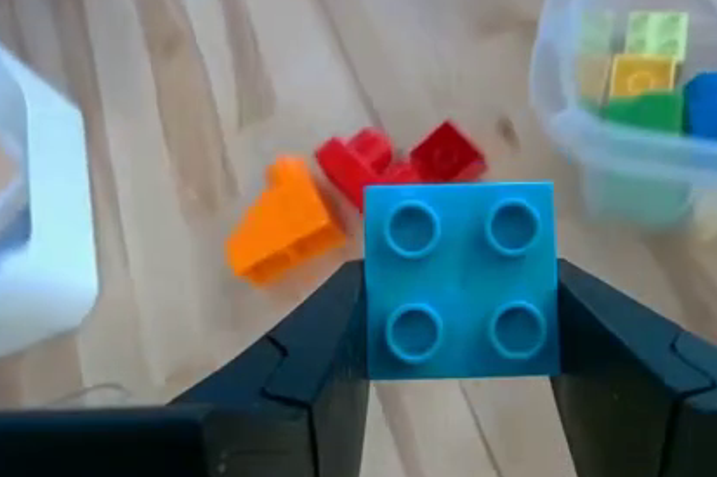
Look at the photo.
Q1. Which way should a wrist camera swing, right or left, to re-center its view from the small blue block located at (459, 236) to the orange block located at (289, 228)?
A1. left

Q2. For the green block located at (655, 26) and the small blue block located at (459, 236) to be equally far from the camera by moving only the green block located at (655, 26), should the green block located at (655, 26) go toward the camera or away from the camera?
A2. toward the camera

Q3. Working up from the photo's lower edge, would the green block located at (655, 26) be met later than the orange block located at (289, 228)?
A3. yes

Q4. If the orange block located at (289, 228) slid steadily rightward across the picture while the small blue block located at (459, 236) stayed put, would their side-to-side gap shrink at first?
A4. yes

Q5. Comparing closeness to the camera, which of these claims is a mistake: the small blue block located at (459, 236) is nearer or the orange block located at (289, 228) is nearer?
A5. the orange block is nearer

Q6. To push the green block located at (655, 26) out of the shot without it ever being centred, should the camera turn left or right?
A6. left

